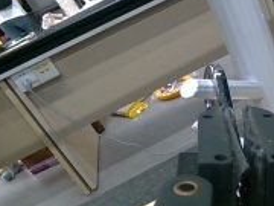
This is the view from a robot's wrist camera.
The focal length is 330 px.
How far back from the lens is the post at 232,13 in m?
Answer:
about 0.13 m
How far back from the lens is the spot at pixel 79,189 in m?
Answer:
about 1.95 m
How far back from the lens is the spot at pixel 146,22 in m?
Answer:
about 1.47 m
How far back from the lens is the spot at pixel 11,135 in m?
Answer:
about 1.64 m
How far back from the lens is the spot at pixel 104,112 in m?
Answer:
about 1.63 m
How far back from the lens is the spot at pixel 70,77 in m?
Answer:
about 1.55 m
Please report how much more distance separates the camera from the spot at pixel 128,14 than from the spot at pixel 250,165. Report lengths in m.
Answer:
about 0.93 m
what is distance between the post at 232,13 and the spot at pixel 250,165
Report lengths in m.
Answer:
about 0.07 m
